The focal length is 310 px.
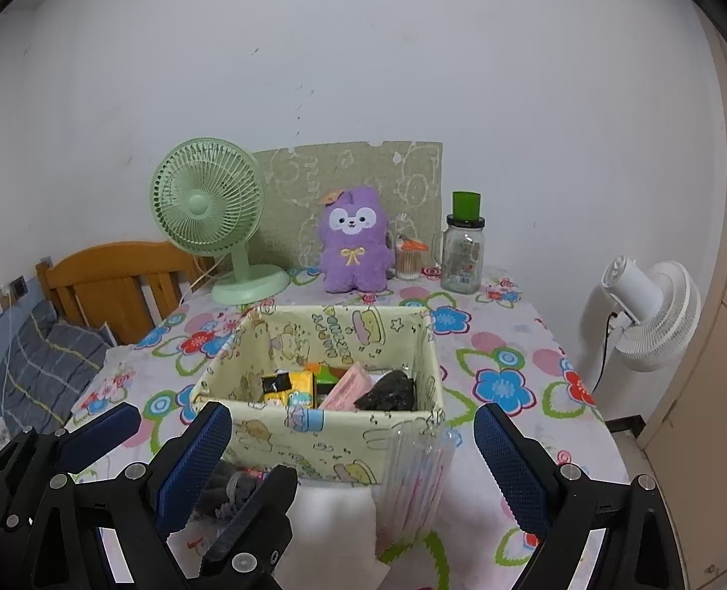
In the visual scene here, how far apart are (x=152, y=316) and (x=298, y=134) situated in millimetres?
713

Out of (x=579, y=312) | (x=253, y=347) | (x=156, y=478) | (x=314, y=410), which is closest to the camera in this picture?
(x=156, y=478)

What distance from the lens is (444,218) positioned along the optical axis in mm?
655

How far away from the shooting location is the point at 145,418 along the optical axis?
29.7 centimetres

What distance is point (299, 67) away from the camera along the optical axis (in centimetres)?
52.7

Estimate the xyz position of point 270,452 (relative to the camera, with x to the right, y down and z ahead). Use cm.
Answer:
(-7.4, 12.6, 21.9)

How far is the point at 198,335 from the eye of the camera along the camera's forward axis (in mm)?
474

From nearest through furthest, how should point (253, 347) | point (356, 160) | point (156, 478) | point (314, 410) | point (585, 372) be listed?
point (156, 478) → point (314, 410) → point (253, 347) → point (356, 160) → point (585, 372)

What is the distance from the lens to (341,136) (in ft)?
1.956

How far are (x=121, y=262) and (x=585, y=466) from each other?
1104 millimetres

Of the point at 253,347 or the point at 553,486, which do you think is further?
the point at 253,347

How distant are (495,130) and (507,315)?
395mm

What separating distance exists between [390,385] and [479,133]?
56.0 centimetres

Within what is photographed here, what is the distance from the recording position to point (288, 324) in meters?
0.339

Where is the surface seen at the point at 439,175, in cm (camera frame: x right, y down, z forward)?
(16.3, -25.6, 61.7)

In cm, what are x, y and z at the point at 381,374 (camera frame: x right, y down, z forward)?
(2.2, 9.1, 35.0)

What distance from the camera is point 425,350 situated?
0.887 ft

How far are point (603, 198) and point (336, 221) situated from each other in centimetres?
65.9

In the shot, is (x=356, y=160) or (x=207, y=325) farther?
(x=356, y=160)

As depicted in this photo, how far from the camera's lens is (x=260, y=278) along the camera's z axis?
0.622 metres

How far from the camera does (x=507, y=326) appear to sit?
459 mm

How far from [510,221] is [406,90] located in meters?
0.365

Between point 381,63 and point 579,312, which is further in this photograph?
point 579,312
